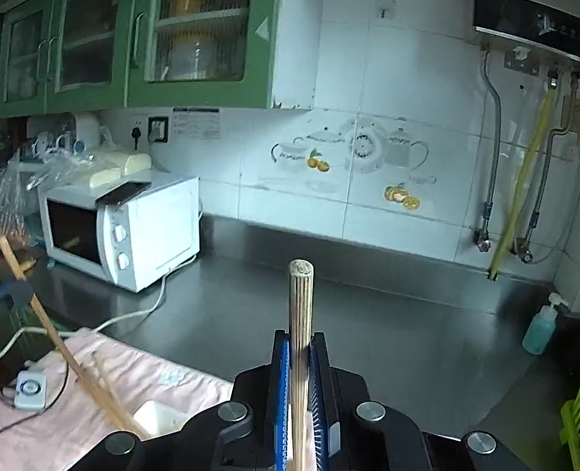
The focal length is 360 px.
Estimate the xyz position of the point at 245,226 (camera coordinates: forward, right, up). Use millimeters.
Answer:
(1119, -139, 29)

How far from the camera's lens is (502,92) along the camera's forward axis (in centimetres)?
76.0

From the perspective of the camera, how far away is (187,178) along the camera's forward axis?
100.0 centimetres

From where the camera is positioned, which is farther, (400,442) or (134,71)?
(134,71)

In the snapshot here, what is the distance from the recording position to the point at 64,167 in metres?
0.882

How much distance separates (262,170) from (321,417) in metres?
1.009

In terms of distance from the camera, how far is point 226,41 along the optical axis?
73.2 centimetres

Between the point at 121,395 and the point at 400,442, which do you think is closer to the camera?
the point at 400,442

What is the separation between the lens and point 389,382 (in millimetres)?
660

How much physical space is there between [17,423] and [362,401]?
25.42 inches

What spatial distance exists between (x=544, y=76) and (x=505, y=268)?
550 millimetres

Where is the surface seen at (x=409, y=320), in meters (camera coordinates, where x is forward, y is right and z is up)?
(0.881, 0.309, -0.217)

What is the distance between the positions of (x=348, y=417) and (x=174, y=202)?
3.098 ft

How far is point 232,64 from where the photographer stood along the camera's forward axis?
2.398 feet

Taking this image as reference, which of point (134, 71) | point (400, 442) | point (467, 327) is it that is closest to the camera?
point (400, 442)

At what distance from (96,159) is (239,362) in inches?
28.54

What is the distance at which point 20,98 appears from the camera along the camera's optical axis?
91.1 cm

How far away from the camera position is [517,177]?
0.813 m

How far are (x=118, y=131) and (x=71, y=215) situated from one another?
403mm

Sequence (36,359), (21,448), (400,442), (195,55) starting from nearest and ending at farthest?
(400,442) < (21,448) < (36,359) < (195,55)

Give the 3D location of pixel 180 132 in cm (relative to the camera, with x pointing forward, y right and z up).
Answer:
(109.7, -35.4, 33.6)

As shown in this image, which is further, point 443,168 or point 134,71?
point 443,168

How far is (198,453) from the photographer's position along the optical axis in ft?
0.194
